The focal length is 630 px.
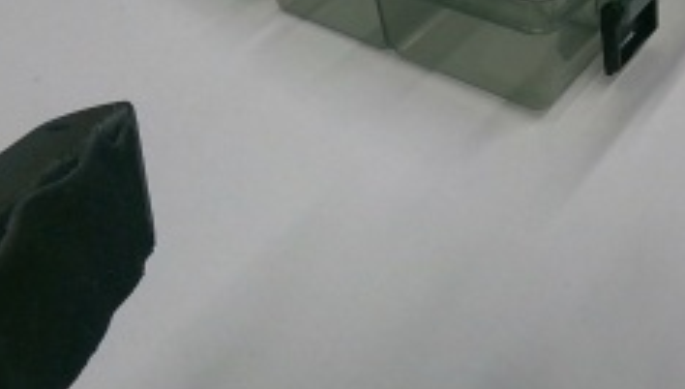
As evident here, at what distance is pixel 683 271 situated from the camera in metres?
0.148

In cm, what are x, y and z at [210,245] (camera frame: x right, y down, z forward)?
(-3.7, 1.4, 18.7)

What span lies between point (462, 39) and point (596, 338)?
3.83 inches

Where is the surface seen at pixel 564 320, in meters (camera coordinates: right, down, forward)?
(0.053, 0.030, 0.147)

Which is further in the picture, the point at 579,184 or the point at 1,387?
the point at 579,184

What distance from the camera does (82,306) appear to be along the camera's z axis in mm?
78

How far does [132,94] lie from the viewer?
0.245 metres

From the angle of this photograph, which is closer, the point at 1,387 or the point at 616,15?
the point at 1,387

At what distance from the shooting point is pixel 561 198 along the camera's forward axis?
17.0 cm

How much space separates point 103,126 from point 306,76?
0.151 meters

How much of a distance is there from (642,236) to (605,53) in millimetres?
60

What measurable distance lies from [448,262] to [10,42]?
0.233 m

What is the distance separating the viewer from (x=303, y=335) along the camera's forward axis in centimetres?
16.1

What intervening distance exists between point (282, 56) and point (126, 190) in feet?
0.536

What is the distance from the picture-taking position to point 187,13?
276 mm

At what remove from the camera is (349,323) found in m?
0.160

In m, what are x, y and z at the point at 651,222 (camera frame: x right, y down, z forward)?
(0.081, 0.007, 0.159)

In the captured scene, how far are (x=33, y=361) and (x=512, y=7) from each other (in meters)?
0.141

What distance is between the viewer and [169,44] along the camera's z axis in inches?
10.31

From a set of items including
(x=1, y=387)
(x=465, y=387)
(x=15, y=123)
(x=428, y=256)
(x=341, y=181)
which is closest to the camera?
(x=1, y=387)

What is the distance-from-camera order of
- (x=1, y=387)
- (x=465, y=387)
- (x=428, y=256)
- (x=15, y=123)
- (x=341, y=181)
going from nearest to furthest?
(x=1, y=387) < (x=465, y=387) < (x=428, y=256) < (x=341, y=181) < (x=15, y=123)

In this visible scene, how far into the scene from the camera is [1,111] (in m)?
0.255

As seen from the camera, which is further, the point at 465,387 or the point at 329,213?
the point at 329,213
